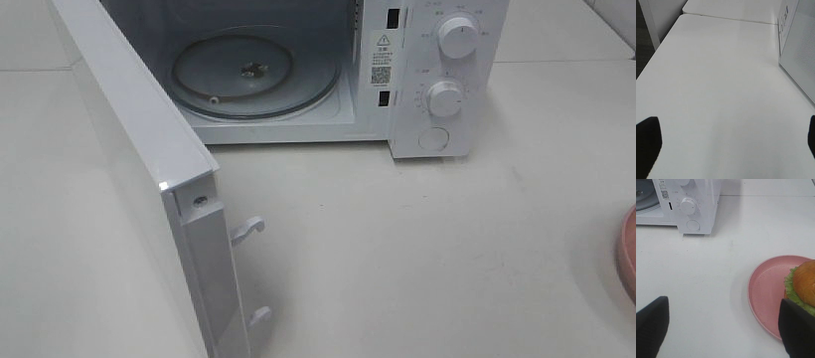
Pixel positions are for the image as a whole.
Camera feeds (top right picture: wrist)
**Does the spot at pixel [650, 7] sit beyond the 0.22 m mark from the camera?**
Yep

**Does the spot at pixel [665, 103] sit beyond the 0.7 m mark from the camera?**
Nope

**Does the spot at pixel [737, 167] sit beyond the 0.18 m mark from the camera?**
Yep

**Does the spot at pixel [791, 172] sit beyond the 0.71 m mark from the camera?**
Nope

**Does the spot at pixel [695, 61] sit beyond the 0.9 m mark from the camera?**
Nope

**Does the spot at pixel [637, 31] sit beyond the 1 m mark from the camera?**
Yep

